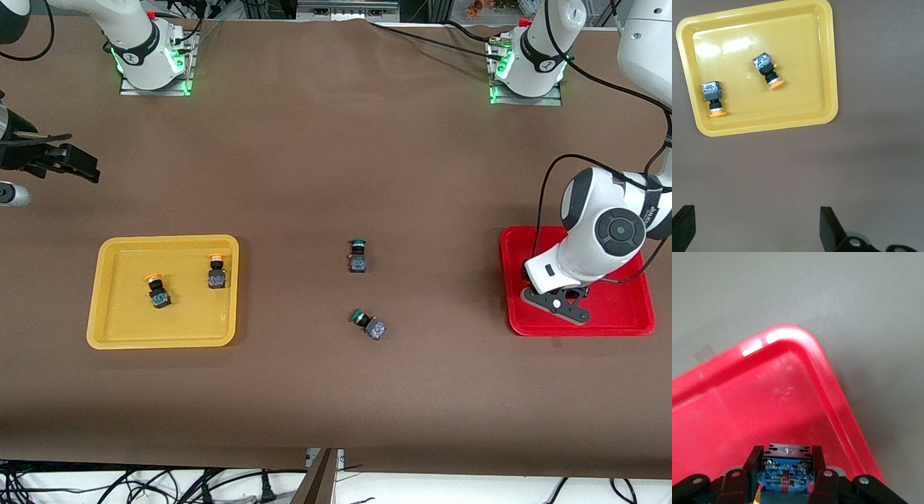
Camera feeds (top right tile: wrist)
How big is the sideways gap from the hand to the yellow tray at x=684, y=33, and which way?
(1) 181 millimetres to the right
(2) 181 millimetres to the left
2
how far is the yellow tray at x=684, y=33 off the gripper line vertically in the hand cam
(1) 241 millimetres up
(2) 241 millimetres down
1
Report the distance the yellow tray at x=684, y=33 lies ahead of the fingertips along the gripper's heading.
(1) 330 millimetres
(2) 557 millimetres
1
